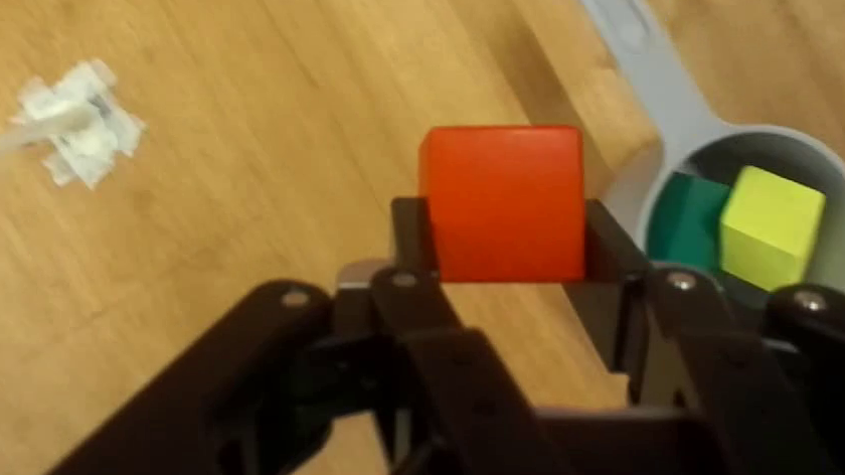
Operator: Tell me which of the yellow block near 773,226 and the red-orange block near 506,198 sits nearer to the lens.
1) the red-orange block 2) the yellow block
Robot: 1
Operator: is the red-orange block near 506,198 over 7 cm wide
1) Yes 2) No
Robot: 2
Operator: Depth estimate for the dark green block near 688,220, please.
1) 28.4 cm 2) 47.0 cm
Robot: 1
